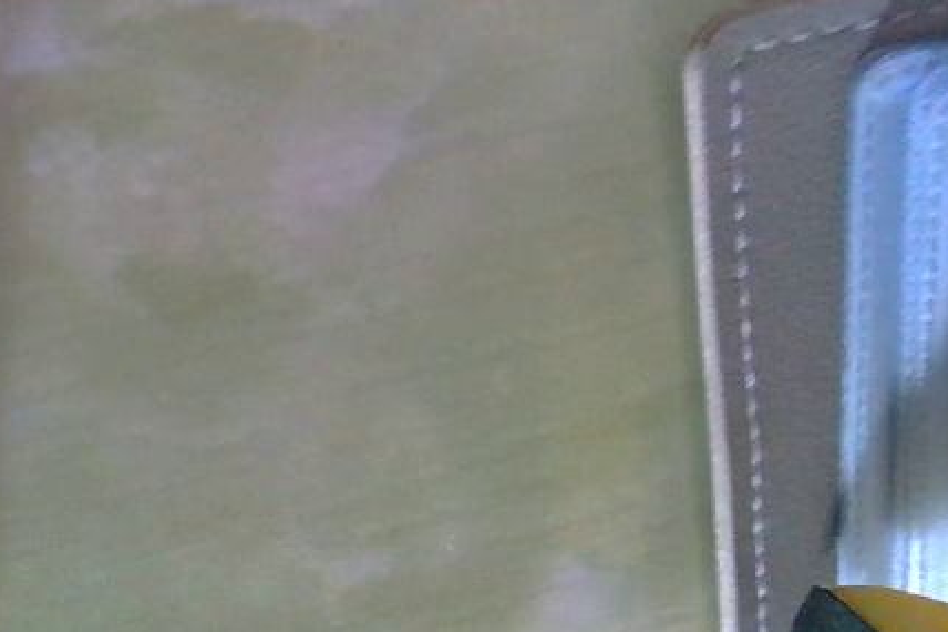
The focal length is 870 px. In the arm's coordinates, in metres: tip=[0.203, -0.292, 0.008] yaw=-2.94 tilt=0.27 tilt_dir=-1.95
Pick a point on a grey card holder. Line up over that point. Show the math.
Grey card holder: pixel (884, 125)
Going straight down, the gripper lands at: (375, 573)
Gap right in the image ~ 0.049 m
Gap up in the image ~ 0.048 m
Image right, in the arm's axes = (cos(yaw), sin(yaw)) = (cos(-2.94), sin(-2.94)) = (-0.980, -0.200)
Image up, in the arm's axes = (-sin(yaw), cos(yaw)) = (0.200, -0.980)
Move = gap right * image right + gap up * image up = 0.049 * (-0.980, -0.200) + 0.048 * (0.200, -0.980) = (-0.038, -0.057) m
Goal = tip + move = (0.203, -0.292) + (-0.038, -0.057) = (0.165, -0.349) m
Length of the move = sqrt((-0.038)**2 + (-0.057)**2) = 0.069 m
Lined up already (within 0.02 m)? 0.069 >= 0.02, so no
